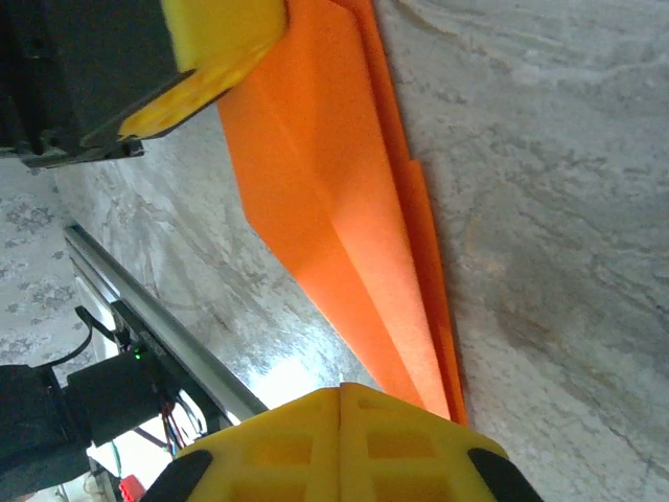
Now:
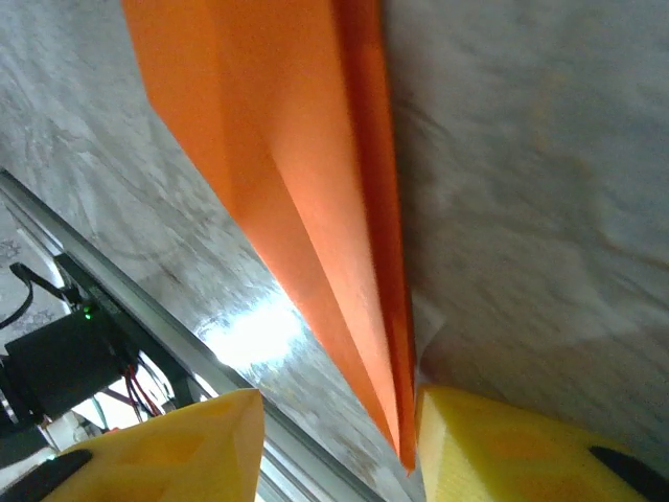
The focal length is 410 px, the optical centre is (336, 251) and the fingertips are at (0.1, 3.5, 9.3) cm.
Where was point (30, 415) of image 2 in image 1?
[82, 439]
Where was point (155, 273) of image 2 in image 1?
[207, 321]
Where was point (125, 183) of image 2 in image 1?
[195, 248]
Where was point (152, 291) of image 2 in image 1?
[201, 336]
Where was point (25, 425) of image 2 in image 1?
[77, 447]
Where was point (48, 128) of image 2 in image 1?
[135, 200]
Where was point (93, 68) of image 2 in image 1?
[187, 167]
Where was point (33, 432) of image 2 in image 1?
[83, 455]
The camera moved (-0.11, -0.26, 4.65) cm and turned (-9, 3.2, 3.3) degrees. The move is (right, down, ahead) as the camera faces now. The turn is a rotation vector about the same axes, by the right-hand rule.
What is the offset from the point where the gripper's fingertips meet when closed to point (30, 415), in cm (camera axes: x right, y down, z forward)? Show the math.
Same point in image 1: (82, 439)
Lens distortion: small
With the camera's turn undone = (82, 439) rotated by (9, -3.2, -3.3) degrees = (75, 385)
Disparity in x = 75 - 30 = 45 px
Pixels from centre = 75 - 336 = -261 px
Depth = (focal length * move right - pixels from centre * move ahead) / disparity = (410 * (-0.11) - (-261) * 4.65) / 45 = (-45.1 - (-1213.65)) / 45 = 1168.55 / 45 = 26.0 cm
Right of the camera ~ -19.7 cm
Down from the camera ~ 10.6 cm
From the fingertips = (right, down, depth) - fingertips = (-19.7, 10.6, 26.0) - (0.1, 3.5, 9.3) = (-19.8, 7.1, 16.7) cm
Between the fingers? no
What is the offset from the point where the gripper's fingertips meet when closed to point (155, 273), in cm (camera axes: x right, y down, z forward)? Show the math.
Same point in image 1: (207, 321)
Lens distortion: small
With the camera's turn undone = (207, 321) rotated by (9, -3.2, -3.3) degrees = (186, 265)
Disparity in x = 186 - 155 = 31 px
Pixels from centre = 186 - 336 = -150 px
Depth = (focal length * move right - pixels from centre * move ahead) / disparity = (410 * (-0.11) - (-150) * 4.65) / 31 = (-45.1 - (-697.5)) / 31 = 652.4 / 31 = 21.0 cm
Right of the camera = (x - centre x) * depth / focal length = (155 - 336) * 21.0 / 410 = -9.3 cm
Down from the camera = (y - centre y) * depth / focal length = (273 - 251) * 21.0 / 410 = 1.1 cm
From the fingertips = (right, down, depth) - fingertips = (-9.3, 1.1, 21.0) - (0.1, 3.5, 9.3) = (-9.4, -2.4, 11.7) cm
Between the fingers? no
